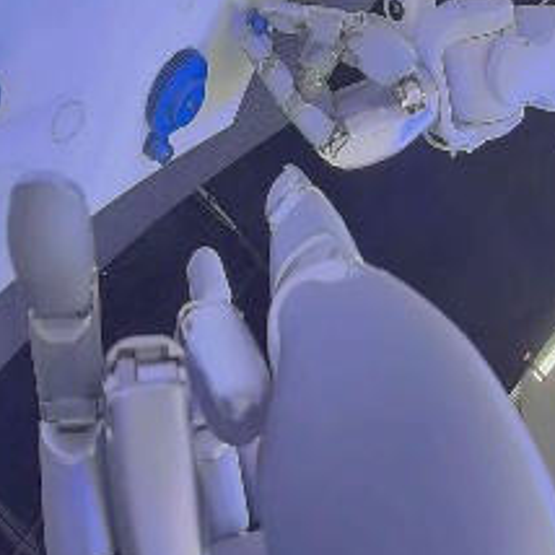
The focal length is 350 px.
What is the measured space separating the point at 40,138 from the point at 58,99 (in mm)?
20

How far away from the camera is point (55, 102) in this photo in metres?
0.17

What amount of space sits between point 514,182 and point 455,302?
0.34 meters

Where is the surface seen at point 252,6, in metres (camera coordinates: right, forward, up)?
(-0.024, 0.270, 0.185)

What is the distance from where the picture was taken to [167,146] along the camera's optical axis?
0.928 ft

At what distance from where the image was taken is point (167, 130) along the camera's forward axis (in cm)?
26.9

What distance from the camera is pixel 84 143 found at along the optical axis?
209 mm

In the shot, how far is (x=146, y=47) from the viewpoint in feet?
0.68

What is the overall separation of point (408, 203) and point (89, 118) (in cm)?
90.5

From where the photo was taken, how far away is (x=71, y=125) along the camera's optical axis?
18.8 centimetres

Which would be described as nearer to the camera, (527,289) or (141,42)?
(141,42)

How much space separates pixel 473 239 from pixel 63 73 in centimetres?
103.0

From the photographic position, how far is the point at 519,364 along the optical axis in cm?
97.4

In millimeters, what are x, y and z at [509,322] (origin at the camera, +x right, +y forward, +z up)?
(733, 954, -104)

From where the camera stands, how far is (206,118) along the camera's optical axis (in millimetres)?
359

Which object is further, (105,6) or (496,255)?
(496,255)

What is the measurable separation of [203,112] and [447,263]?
850 mm

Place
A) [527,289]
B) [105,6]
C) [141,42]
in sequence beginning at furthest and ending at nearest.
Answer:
[527,289] → [141,42] → [105,6]

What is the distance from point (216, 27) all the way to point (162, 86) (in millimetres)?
68

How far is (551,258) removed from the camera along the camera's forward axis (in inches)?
34.40

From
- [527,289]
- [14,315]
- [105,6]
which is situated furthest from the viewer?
[527,289]

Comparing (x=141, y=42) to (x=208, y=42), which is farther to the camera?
(x=208, y=42)

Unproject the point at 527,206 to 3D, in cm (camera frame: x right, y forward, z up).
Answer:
(72.7, 86.2, 18.4)
